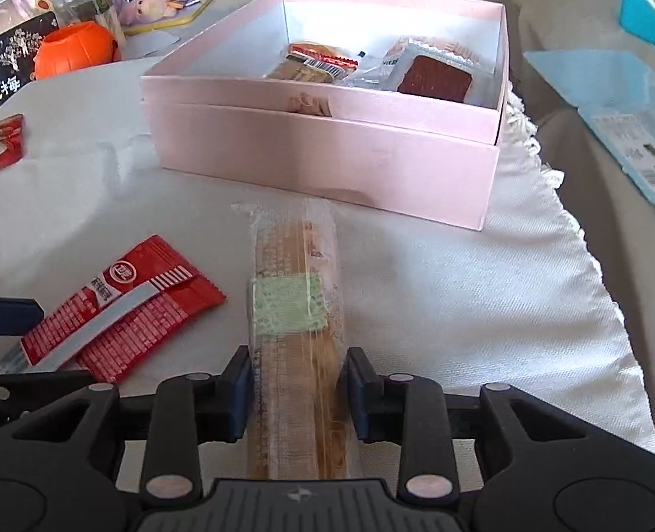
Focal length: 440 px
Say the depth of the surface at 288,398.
11.5 centimeters
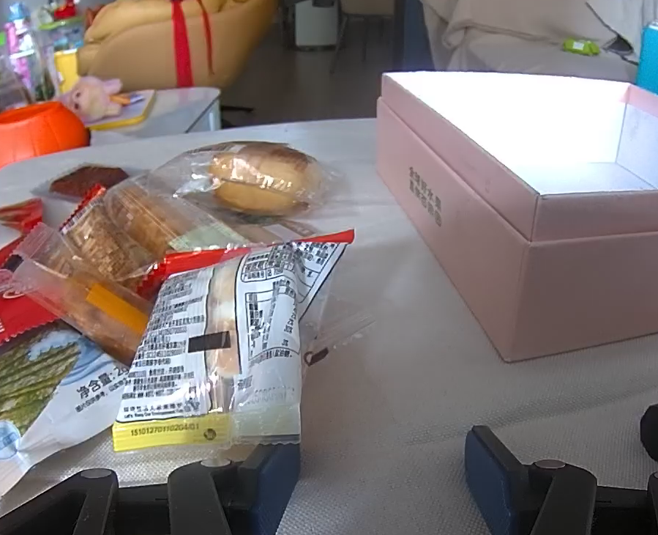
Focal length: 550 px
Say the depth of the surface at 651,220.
17.4 centimeters
